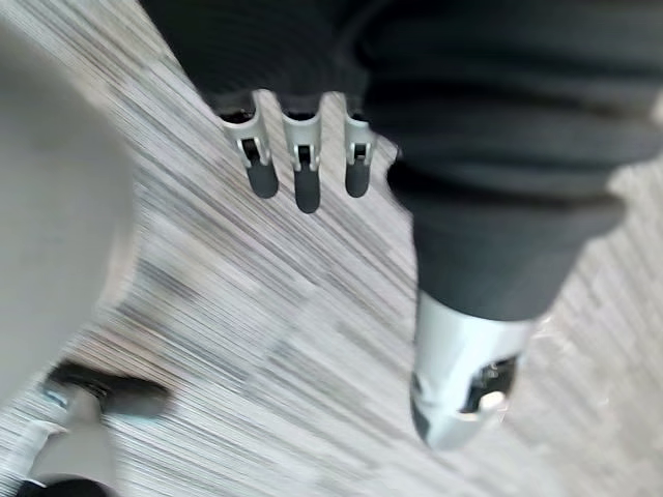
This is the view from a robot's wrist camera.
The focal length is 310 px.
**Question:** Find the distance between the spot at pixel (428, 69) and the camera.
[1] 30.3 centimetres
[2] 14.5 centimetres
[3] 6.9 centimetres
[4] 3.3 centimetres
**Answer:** 3

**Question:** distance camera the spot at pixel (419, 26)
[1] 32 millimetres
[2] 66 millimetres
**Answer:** 2

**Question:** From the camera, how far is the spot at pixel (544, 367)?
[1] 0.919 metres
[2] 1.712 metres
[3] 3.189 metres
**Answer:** 1

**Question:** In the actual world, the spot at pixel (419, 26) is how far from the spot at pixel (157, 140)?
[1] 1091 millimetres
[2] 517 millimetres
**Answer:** 2

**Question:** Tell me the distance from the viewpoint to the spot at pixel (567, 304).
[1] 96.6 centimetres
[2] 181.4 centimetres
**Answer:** 1

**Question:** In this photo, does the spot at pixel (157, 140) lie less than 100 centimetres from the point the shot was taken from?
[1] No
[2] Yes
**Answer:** 2

